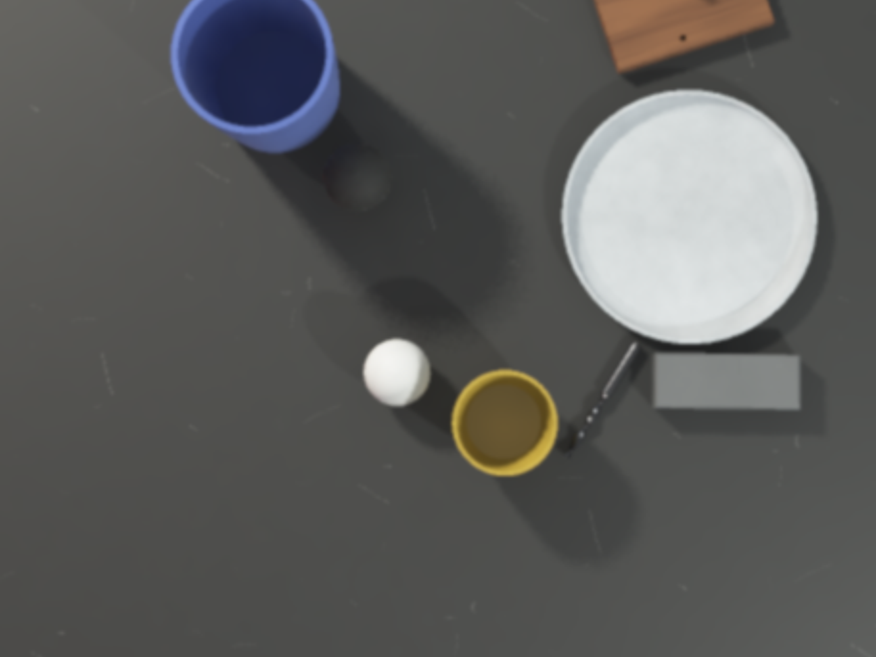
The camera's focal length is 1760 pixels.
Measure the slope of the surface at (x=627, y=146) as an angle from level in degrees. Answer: 0
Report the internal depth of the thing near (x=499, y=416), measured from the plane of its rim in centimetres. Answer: 4.3
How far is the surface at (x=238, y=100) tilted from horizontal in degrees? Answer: 0
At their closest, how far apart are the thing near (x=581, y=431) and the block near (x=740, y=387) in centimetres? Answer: 0.8
